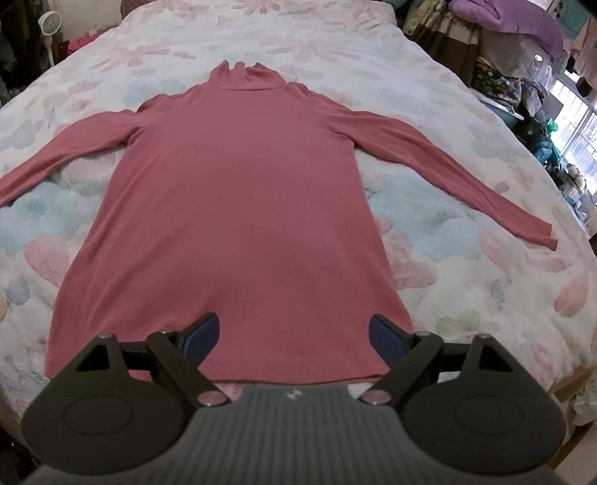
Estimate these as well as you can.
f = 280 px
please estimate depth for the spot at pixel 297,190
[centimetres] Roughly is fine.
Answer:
It's about 32 centimetres away.
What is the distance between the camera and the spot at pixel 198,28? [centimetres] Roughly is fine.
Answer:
I'd estimate 84 centimetres.
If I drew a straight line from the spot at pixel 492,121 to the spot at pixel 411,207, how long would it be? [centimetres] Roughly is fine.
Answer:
I get 53 centimetres.
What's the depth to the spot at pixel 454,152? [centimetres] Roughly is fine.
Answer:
Roughly 46 centimetres from the viewpoint.
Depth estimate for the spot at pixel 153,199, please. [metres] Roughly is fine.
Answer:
About 0.28 metres from the camera.
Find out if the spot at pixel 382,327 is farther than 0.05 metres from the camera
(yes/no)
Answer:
Yes
